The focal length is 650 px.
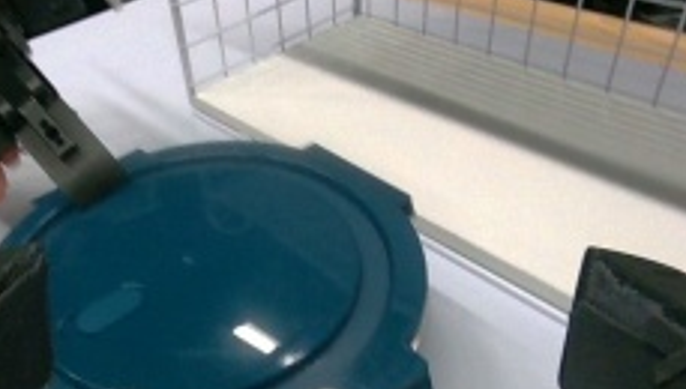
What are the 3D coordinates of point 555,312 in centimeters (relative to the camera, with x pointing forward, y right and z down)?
(27.5, 8.4, 4.8)

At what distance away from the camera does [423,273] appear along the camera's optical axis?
0.666 feet

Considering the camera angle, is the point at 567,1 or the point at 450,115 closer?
the point at 450,115

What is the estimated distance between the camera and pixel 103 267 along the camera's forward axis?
0.202 metres

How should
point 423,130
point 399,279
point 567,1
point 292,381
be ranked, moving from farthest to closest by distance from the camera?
point 567,1 > point 423,130 > point 399,279 > point 292,381

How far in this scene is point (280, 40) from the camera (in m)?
0.487

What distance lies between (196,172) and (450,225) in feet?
0.401

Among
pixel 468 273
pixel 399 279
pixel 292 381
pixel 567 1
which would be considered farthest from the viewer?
pixel 567 1

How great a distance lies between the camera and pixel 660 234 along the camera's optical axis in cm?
29.7

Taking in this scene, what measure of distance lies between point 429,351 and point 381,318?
0.274 feet

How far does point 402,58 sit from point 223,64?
0.412 ft

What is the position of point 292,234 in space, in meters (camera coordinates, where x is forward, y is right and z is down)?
(0.214, -0.017, 0.013)

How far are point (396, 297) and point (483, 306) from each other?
10.0 cm

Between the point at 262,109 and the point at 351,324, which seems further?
the point at 262,109

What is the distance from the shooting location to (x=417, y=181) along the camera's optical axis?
0.332 metres

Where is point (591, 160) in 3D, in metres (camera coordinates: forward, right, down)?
(0.342, 0.119, -0.016)

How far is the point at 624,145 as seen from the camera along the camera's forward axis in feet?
1.155

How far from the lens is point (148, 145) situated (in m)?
0.391

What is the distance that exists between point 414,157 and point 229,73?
6.01 inches

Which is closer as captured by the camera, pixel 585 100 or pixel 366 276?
pixel 366 276

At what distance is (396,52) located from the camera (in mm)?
447

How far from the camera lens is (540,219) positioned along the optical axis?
30.7 centimetres

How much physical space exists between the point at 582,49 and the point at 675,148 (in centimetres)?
11.4
